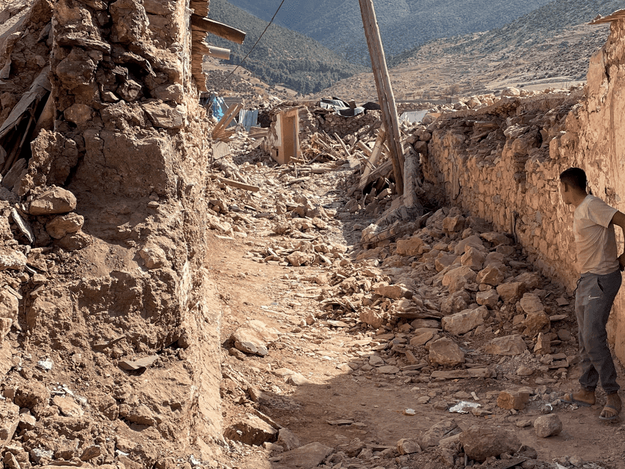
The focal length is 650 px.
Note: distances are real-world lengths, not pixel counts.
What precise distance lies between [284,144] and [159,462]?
50.8ft

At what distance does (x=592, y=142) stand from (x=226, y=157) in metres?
10.9

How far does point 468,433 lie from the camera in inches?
141

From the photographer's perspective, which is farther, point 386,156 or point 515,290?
point 386,156

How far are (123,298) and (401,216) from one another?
7010mm

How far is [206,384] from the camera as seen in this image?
3.99 m

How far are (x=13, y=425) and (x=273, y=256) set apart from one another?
612cm

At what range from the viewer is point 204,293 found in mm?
5086

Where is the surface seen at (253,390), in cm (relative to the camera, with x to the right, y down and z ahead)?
(-41, 109, 457)

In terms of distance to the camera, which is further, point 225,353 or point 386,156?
point 386,156

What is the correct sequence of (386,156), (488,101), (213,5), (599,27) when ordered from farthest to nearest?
(213,5) → (599,27) → (386,156) → (488,101)

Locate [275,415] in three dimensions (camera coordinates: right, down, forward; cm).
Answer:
(-25, 124, 446)

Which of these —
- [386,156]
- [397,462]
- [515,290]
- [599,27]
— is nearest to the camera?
[397,462]

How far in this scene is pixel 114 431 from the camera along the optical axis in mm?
3076

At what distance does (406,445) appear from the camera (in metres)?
3.90

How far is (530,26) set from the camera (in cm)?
4423

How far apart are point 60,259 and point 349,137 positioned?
1667 cm

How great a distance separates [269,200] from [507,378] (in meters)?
7.66

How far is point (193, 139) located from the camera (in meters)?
4.50

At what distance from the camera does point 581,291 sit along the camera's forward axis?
13.7 ft

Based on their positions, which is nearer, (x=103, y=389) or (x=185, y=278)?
(x=103, y=389)

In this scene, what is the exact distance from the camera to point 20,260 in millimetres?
3019

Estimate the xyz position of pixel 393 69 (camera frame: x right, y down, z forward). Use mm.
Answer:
(6349, -12891, 50531)
